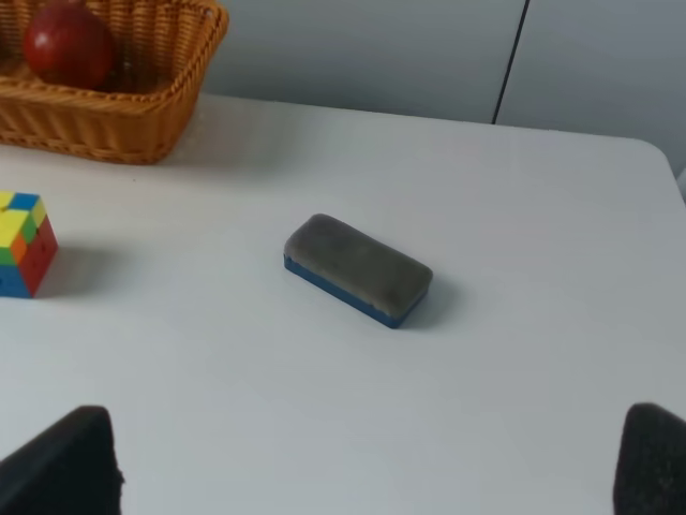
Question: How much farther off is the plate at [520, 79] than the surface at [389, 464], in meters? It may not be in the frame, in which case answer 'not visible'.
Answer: not visible

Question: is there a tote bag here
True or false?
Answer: False

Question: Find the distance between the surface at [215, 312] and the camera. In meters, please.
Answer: 0.481 m

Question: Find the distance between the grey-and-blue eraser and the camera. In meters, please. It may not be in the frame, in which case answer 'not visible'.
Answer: 0.483 m

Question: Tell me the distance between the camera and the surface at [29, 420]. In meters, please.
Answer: 0.415 m

